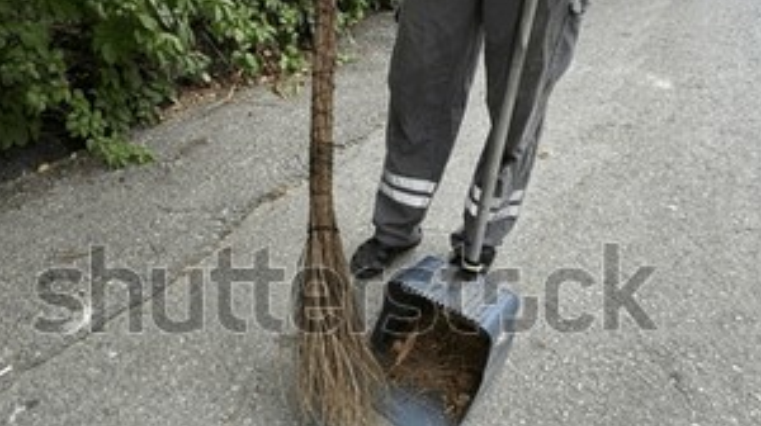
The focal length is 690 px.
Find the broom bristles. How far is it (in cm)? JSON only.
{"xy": [328, 277], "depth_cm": 108.8}
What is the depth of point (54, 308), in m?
1.27
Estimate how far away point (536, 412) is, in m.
1.16
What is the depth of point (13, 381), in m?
1.14
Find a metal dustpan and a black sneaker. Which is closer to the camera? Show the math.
Metal dustpan: pixel (457, 300), depth ≈ 108.8 cm
Black sneaker: pixel (376, 257), depth ≈ 141.4 cm
Comparison: 108.8 < 141.4
Answer: metal dustpan
